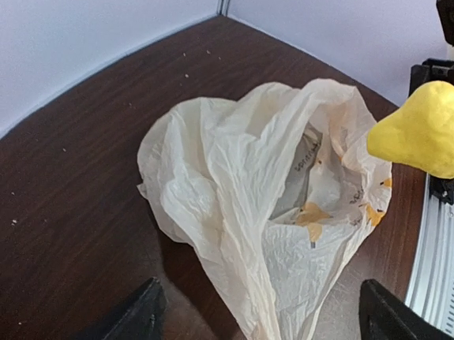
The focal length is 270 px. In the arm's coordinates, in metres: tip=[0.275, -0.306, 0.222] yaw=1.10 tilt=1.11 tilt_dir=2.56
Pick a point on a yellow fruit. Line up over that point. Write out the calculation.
Yellow fruit: at (429, 135)
Spot straight below the gripper: (217, 321)
Gap right in the image ≈ 0.105 m
Gap up in the image ≈ 0.088 m
Image right, in the arm's axes = (cos(yaw), sin(yaw)) = (cos(1.10), sin(1.10)) = (0.454, 0.891)
Image up, in the arm's axes = (-sin(yaw), cos(yaw)) = (-0.891, 0.454)
Move = gap right × image right + gap up × image up = 0.105 × (0.454, 0.891) + 0.088 × (-0.891, 0.454) = (-0.031, 0.134) m
Goal = tip + move = (0.275, -0.306) + (-0.031, 0.134) = (0.244, -0.172) m
Distance to move = √((-0.031)² + 0.134²) = 0.138 m
Already lined up (within 0.02 m)? 0.138 ≥ 0.02, so no
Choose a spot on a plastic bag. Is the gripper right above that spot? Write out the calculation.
Plastic bag: at (265, 180)
Spot straight below the gripper: (217, 321)
Gap right in the image ≈ 0.020 m
Gap up in the image ≈ 0.106 m
Image right, in the arm's axes = (cos(yaw), sin(yaw)) = (cos(1.10), sin(1.10)) = (0.454, 0.891)
Image up, in the arm's axes = (-sin(yaw), cos(yaw)) = (-0.891, 0.454)
Move = gap right × image right + gap up × image up = 0.020 × (0.454, 0.891) + 0.106 × (-0.891, 0.454) = (-0.085, 0.066) m
Goal = tip + move = (0.275, -0.306) + (-0.085, 0.066) = (0.190, -0.240) m
Distance to move = √((-0.085)² + 0.066²) = 0.108 m
Lined up (within 0.02 m)? 0.108 ≥ 0.02, so no
